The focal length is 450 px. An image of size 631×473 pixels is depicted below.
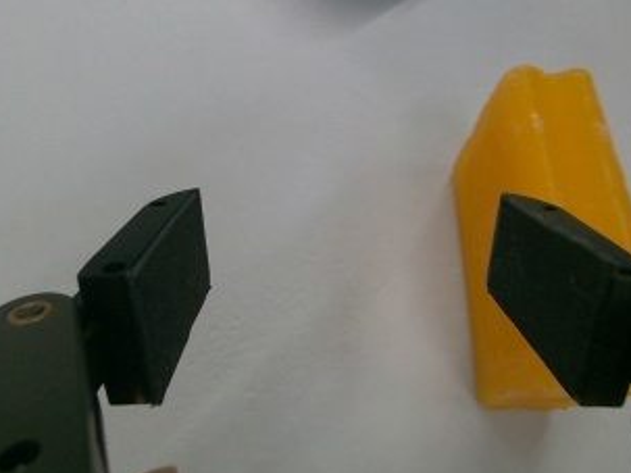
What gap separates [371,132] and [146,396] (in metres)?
0.171

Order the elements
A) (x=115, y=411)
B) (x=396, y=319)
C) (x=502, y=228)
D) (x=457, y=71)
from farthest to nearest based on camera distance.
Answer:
(x=457, y=71)
(x=396, y=319)
(x=115, y=411)
(x=502, y=228)

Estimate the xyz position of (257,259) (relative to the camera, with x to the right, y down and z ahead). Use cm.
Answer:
(-2.4, 0.9, 18.7)

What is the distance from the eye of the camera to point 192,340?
171 millimetres

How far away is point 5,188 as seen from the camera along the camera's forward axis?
19.3 cm

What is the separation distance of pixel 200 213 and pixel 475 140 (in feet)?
0.390

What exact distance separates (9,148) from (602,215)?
0.234 meters

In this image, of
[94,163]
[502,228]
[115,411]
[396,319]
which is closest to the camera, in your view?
[502,228]

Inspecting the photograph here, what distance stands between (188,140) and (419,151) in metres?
0.110

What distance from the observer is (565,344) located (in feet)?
0.273

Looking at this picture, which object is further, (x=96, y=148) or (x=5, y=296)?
(x=96, y=148)

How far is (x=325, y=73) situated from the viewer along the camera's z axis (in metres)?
0.234

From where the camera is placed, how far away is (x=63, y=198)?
0.634 ft

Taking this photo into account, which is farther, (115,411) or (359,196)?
(359,196)

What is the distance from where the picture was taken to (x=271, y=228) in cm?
19.4

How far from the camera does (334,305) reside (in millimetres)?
181

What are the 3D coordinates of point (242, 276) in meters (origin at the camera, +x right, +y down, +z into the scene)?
(-0.030, 0.016, 0.184)

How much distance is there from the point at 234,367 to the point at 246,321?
18 mm

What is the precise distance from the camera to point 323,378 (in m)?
0.168

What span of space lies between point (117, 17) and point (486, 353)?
24.6 cm

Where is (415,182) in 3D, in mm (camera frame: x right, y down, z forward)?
(46, -25, 209)

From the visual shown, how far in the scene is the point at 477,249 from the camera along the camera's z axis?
17.6 cm

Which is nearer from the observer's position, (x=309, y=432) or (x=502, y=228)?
(x=502, y=228)
